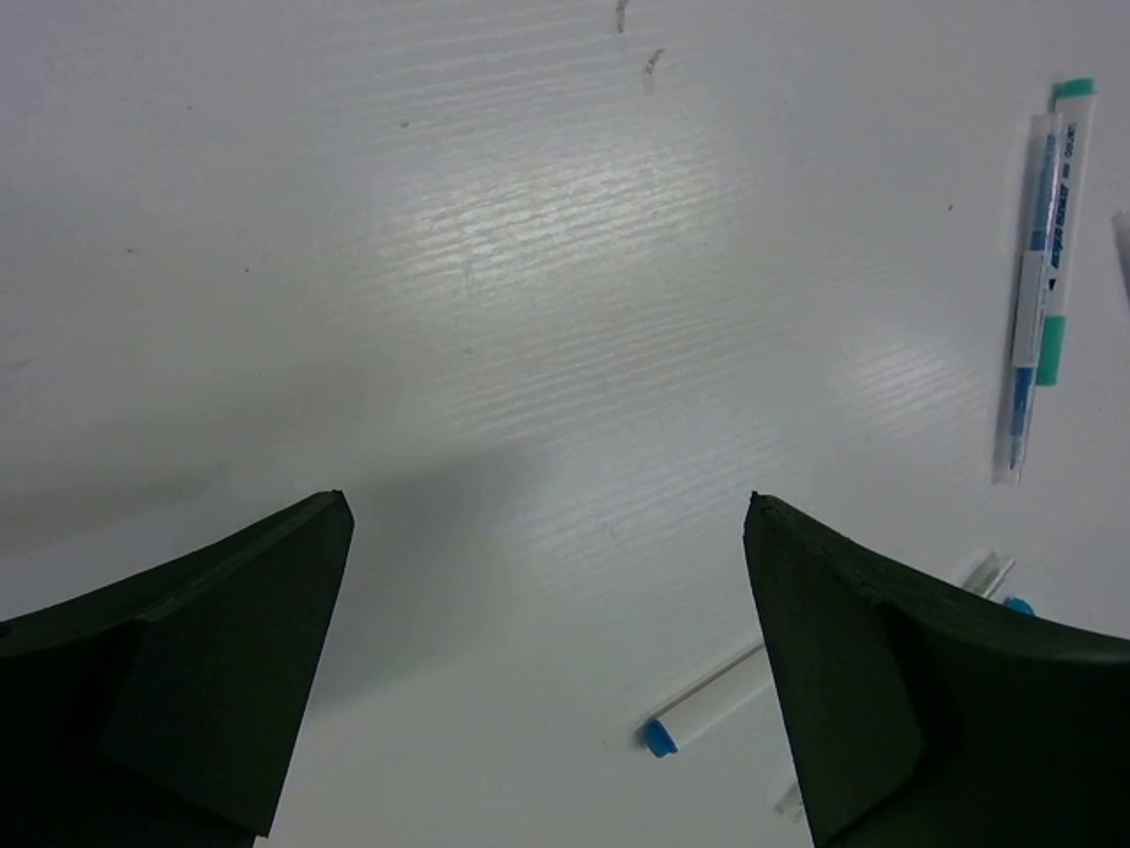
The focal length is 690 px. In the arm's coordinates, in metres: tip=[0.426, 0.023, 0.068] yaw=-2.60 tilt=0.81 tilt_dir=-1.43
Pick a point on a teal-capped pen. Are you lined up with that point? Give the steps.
Teal-capped pen: at (1062, 230)
Spot straight below the gripper: (471, 462)
Gap right in the picture ≈ 0.250 m
Gap up in the picture ≈ 0.077 m
Picture right, in the arm's axes = (cos(yaw), sin(yaw)) = (cos(-2.60), sin(-2.60)) = (-0.857, -0.516)
Picture up, in the arm's axes = (-sin(yaw), cos(yaw)) = (0.516, -0.857)
Move = gap right * picture right + gap up * picture up = 0.250 * (-0.857, -0.516) + 0.077 * (0.516, -0.857) = (-0.175, -0.195) m
Target = tip + move = (0.426, 0.023) + (-0.175, -0.195) = (0.251, -0.172) m
Length of the move = sqrt((-0.175)^2 + (-0.195)^2) = 0.262 m
Lined up (within 0.02 m)? 0.262 >= 0.02, so no
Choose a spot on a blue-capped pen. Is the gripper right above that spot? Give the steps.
Blue-capped pen: at (715, 698)
Spot straight below the gripper: (471, 462)
Gap right in the picture ≈ 0.091 m
Gap up in the picture ≈ -0.098 m
Picture right, in the arm's axes = (cos(yaw), sin(yaw)) = (cos(-2.60), sin(-2.60)) = (-0.857, -0.516)
Picture up, in the arm's axes = (-sin(yaw), cos(yaw)) = (0.516, -0.857)
Move = gap right * picture right + gap up * picture up = 0.091 * (-0.857, -0.516) + (-0.098) * (0.516, -0.857) = (-0.129, 0.037) m
Target = tip + move = (0.426, 0.023) + (-0.129, 0.037) = (0.297, 0.060) m
Length of the move = sqrt((-0.129)^2 + 0.037^2) = 0.134 m
Lined up (within 0.02 m)? 0.134 >= 0.02, so no
